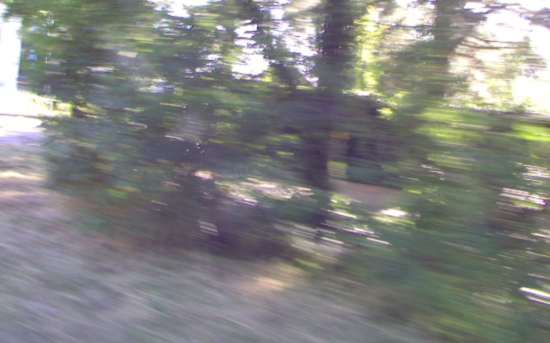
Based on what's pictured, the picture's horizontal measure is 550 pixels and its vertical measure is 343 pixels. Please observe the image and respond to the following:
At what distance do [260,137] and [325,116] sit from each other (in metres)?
0.71

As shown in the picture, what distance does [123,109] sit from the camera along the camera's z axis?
378 cm

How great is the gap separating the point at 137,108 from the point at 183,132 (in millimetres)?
768

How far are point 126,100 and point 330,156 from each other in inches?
98.0

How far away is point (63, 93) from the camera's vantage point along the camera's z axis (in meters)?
5.05

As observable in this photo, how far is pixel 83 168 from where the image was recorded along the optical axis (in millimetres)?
4339

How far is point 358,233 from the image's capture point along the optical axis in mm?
5755

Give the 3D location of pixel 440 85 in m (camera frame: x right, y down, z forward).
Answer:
(1.11, -0.56, 3.55)

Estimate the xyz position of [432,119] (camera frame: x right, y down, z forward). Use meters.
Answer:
(1.08, -0.35, 3.62)

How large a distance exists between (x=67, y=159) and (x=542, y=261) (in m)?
3.73

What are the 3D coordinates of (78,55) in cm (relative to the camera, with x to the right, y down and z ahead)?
(-190, -108, 493)

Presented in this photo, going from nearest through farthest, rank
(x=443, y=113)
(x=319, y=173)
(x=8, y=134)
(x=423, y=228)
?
(x=443, y=113) → (x=423, y=228) → (x=319, y=173) → (x=8, y=134)

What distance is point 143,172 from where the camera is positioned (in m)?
4.04

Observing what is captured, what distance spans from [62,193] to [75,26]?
64.9 inches

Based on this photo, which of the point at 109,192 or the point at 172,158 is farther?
the point at 109,192

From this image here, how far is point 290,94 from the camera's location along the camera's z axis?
635cm

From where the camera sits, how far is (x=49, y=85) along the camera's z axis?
15.9 ft

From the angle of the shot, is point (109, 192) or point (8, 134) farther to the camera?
point (8, 134)

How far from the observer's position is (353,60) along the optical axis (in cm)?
576

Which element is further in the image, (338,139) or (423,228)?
(338,139)

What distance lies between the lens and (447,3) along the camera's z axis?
3.06 meters

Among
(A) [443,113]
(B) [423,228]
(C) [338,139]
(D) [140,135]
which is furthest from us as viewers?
(C) [338,139]

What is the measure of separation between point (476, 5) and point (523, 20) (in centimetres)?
114
